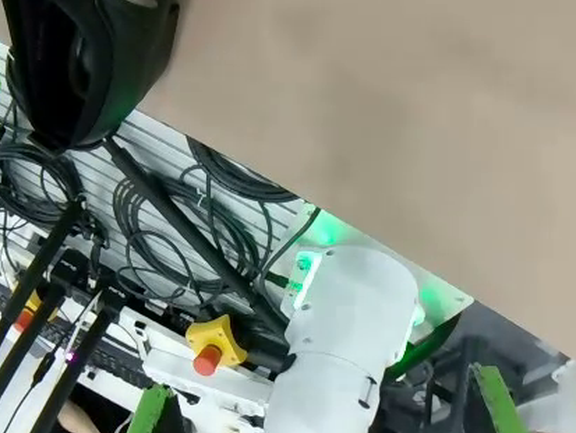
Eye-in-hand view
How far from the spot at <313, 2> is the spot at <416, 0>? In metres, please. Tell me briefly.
The straight-line distance between the spot at <416, 0> and the spot at <313, 2> is 0.057 m.
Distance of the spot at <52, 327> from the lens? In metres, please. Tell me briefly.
The spot at <52, 327> is at a depth of 0.935 m.
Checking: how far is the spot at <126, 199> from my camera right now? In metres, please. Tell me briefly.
Looking through the camera, the spot at <126, 199> is about 0.707 m away.
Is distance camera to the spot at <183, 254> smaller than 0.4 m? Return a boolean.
false
